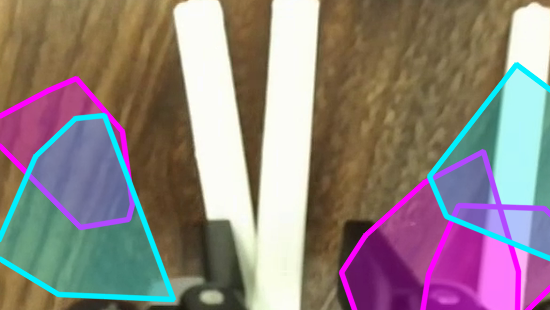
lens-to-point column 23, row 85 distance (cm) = 16
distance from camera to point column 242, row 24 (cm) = 16
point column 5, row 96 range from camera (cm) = 16
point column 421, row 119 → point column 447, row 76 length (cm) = 1
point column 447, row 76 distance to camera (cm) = 18
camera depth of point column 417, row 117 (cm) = 18
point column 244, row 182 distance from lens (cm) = 17
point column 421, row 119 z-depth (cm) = 18
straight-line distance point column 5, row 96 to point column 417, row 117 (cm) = 10
